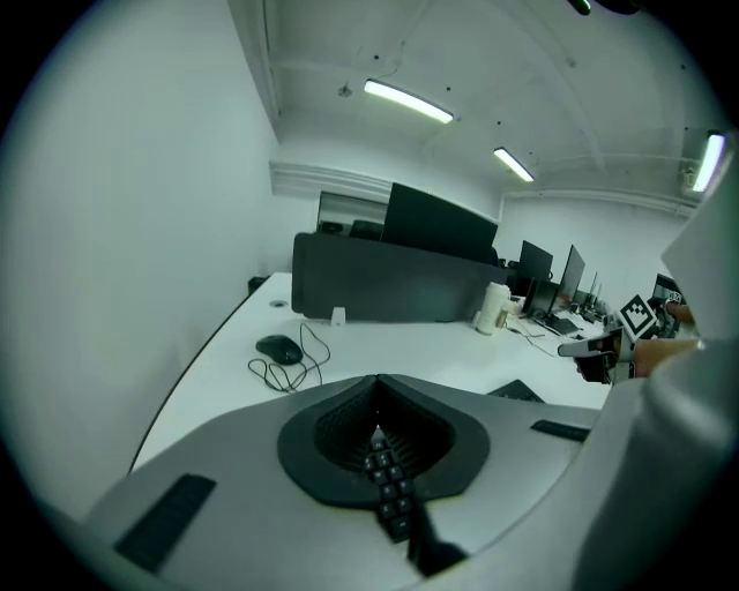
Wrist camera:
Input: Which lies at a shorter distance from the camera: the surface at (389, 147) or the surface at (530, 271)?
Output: The surface at (530, 271)
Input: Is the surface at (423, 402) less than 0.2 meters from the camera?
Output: Yep
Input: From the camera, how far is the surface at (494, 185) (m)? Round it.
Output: 3.5 meters
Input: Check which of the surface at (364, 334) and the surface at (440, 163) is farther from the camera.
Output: The surface at (440, 163)
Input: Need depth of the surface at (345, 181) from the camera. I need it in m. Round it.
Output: 2.8 meters
